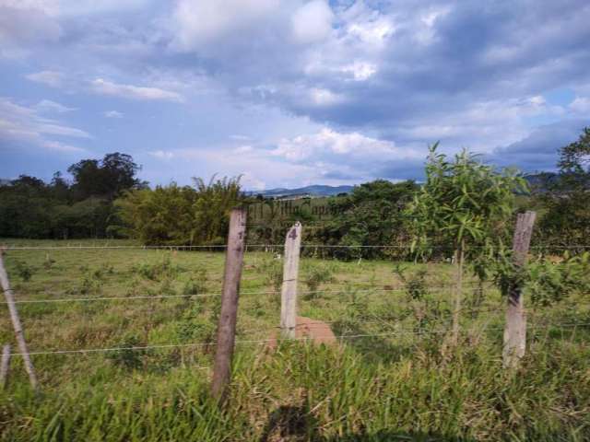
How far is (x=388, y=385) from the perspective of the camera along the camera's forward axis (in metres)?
2.85

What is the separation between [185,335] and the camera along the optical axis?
4.21m

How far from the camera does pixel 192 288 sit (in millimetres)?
6340

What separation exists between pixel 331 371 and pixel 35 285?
19.2 ft

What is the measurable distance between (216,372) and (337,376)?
2.86ft

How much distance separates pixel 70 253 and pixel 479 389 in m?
11.3

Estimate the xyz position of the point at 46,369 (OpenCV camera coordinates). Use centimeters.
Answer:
(-221, 132, 354)

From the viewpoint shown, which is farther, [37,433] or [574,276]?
[574,276]

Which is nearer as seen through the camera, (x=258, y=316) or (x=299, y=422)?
(x=299, y=422)

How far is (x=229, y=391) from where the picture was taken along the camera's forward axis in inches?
106

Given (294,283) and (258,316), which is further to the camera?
(258,316)

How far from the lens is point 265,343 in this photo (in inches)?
132

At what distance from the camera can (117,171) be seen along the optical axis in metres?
28.4

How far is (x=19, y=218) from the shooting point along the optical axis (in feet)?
55.2

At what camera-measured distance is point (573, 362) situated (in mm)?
3330

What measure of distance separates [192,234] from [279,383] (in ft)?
35.6

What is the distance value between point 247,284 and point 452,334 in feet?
15.7

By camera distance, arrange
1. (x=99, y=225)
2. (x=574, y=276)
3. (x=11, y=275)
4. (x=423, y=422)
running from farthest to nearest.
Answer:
1. (x=99, y=225)
2. (x=11, y=275)
3. (x=574, y=276)
4. (x=423, y=422)

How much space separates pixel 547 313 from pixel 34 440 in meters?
4.46

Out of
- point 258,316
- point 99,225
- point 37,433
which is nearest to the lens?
point 37,433

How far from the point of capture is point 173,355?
3.90 m

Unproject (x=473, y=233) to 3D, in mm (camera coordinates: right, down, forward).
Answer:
(1377, 96, 3070)

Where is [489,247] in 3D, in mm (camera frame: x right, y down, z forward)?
(1583, 214, 3244)
